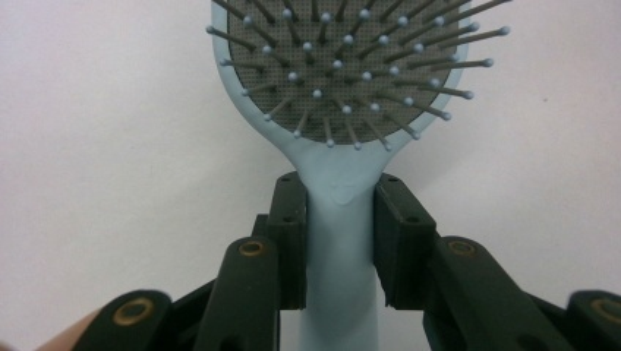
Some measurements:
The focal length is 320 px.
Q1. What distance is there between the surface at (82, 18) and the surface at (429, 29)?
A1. It's about 186mm.

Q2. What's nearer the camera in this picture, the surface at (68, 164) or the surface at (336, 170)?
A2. The surface at (336, 170) is in front.

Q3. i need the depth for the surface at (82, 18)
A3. I'd say 171mm.

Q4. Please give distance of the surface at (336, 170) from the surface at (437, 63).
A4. About 37mm apart.

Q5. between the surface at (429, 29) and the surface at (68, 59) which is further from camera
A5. That would be the surface at (68, 59).

